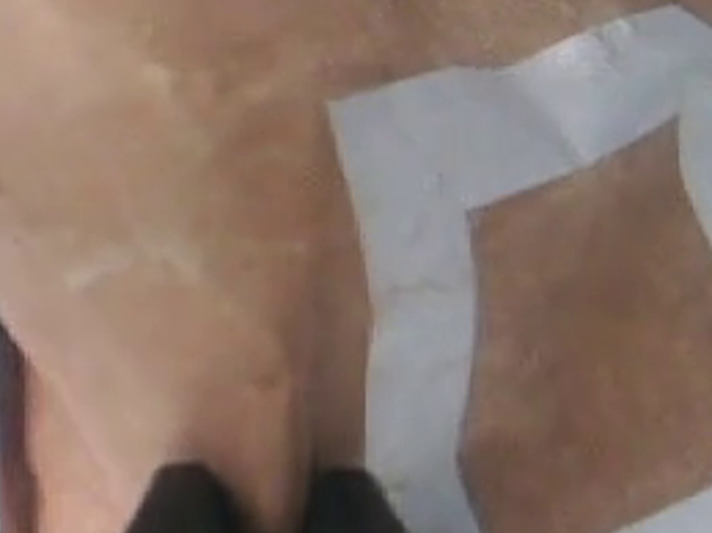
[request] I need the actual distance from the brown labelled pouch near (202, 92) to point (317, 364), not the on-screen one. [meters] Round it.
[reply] 0.03 m
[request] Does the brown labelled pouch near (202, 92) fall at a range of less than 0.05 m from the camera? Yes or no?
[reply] No
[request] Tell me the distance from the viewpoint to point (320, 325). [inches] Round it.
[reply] 5 in
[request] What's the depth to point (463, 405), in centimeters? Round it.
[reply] 13 cm
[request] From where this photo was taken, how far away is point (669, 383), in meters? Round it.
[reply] 0.15 m
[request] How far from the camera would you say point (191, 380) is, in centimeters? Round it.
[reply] 12 cm
